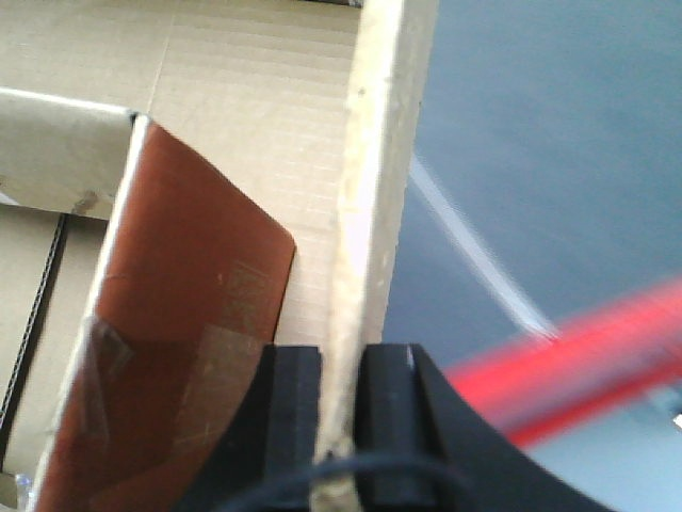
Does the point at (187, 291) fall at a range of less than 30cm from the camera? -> Yes.
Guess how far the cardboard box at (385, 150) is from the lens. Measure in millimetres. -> Depth: 112mm.
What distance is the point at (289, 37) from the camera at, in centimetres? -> Looks like 30.9cm.
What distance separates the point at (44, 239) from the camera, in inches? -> Approximately 11.6in.
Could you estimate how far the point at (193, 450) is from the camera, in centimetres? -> About 17.2cm.
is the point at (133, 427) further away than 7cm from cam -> Yes.
